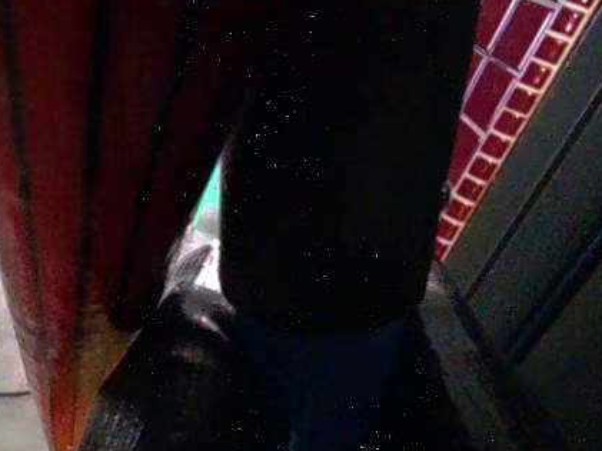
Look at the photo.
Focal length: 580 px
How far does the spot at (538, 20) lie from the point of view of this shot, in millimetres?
464 millimetres

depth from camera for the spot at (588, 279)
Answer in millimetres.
483 millimetres

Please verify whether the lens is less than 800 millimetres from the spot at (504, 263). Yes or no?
Yes

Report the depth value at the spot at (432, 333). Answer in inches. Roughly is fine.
3 inches

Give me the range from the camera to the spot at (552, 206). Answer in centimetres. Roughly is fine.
47 centimetres

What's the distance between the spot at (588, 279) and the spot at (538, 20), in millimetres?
205 millimetres

